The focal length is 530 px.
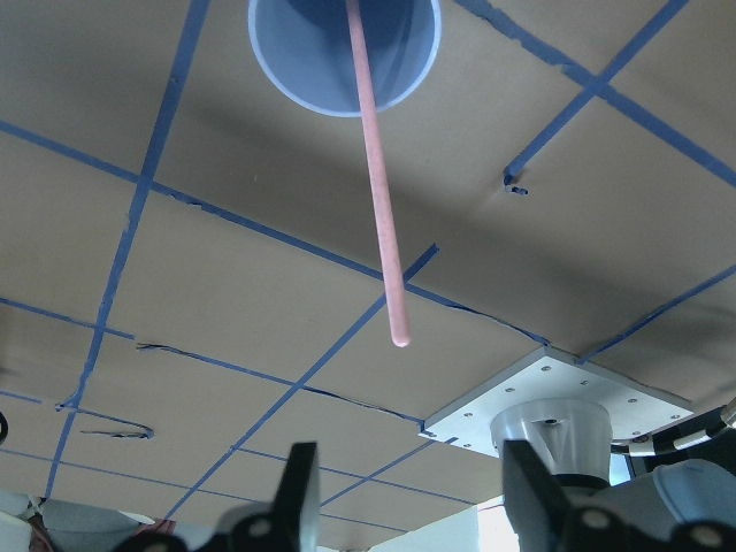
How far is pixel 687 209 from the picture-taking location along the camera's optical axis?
0.42 m

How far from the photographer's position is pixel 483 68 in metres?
0.34

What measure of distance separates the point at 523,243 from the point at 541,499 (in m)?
0.36

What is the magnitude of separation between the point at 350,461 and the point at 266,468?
149 mm

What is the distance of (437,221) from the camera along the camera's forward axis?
444mm

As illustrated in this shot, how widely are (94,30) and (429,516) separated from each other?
3.372 feet

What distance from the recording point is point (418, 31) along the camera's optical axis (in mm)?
245

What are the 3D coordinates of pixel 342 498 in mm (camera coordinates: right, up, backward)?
(-53, -417, -1003)

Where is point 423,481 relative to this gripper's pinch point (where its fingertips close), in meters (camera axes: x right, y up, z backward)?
(0.080, -0.296, -0.761)

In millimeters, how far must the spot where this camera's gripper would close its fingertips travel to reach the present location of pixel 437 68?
263

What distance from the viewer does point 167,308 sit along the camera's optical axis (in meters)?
0.55

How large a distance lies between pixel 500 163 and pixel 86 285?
0.41 meters

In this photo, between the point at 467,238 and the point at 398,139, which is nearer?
the point at 398,139

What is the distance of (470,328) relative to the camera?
22.13 inches

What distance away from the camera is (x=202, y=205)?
437 mm

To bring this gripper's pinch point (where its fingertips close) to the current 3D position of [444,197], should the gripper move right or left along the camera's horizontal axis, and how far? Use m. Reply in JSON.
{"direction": "right", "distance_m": 0.047}

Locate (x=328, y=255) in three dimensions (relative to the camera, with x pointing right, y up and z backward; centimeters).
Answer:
(-3.8, 1.8, -48.0)

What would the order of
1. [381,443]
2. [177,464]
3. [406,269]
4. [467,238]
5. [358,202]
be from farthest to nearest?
[177,464], [381,443], [406,269], [467,238], [358,202]

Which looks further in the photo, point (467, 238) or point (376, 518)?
point (376, 518)

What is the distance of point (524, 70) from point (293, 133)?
161 mm

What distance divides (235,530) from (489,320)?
1.533 feet

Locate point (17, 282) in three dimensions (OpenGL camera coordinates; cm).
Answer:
(-34.6, -0.6, -52.3)

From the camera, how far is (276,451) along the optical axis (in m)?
0.84

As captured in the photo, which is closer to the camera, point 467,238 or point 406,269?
point 467,238

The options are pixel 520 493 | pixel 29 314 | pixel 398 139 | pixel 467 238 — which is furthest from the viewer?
pixel 29 314

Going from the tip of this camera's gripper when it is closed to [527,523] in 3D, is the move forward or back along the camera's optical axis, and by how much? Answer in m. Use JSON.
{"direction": "back", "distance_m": 0.024}

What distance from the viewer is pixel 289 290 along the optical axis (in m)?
0.52
